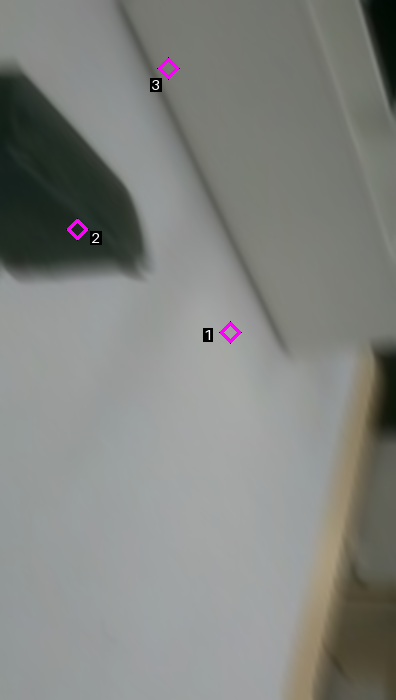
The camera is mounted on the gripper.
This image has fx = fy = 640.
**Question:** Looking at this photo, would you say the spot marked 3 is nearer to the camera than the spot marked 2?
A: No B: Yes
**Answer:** A

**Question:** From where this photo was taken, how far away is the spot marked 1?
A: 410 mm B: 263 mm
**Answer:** A

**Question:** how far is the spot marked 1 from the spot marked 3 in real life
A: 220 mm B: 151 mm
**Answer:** B

